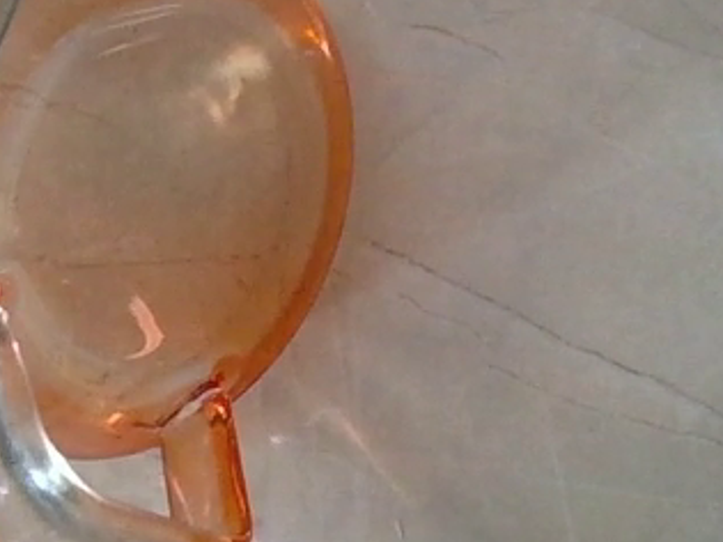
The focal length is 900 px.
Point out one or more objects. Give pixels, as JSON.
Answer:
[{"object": "orange dripper", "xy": [125, 217]}]

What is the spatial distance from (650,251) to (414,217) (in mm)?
38

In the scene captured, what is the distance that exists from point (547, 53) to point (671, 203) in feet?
0.105

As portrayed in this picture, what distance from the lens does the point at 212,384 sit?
13.9 cm

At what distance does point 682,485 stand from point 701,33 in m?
0.068

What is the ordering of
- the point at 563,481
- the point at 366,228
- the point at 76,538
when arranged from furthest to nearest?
the point at 366,228 > the point at 563,481 > the point at 76,538

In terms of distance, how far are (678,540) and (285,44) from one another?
106 mm

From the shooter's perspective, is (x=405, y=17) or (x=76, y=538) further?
(x=405, y=17)

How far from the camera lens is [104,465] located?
0.561 feet

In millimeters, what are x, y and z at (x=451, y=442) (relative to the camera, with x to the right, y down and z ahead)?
(14, 28, 147)

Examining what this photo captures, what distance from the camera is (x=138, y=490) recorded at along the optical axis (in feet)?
0.550

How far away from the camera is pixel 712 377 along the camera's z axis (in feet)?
0.441

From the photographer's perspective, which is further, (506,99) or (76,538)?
(506,99)

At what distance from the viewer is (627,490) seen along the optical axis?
5.34 inches

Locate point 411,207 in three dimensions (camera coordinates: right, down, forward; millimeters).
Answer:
(8, -11, 157)

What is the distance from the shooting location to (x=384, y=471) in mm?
150

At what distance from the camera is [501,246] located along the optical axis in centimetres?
15.0

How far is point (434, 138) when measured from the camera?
0.158 meters
